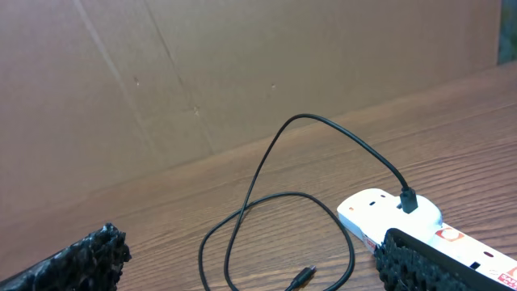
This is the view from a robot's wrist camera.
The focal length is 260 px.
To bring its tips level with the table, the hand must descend 18.6 cm.
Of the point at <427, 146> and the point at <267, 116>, the point at <267, 116> is higher.
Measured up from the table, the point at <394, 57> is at 8.9 cm.
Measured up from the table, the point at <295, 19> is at 22.9 cm.
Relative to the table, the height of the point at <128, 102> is 18.8 cm.
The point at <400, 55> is 8.9 cm above the table.
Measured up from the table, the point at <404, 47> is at 10.2 cm.
